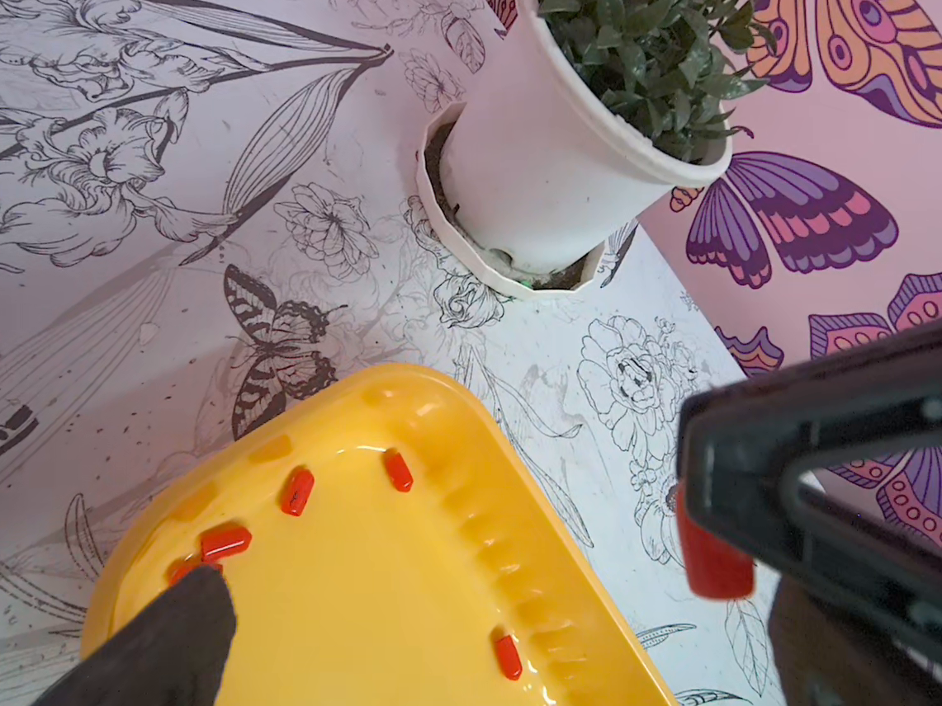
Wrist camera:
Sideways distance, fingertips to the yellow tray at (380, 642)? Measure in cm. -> Left: 5.6cm.
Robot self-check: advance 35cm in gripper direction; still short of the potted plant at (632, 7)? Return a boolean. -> False
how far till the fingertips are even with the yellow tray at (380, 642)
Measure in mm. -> 94mm.
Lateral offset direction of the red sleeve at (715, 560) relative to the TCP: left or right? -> Right.
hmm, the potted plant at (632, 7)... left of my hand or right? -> Right.
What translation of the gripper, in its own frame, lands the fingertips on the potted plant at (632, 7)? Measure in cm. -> Right: 6.9cm, up: 8.0cm, forward: 26.6cm.
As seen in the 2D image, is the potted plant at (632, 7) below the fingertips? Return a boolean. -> False.
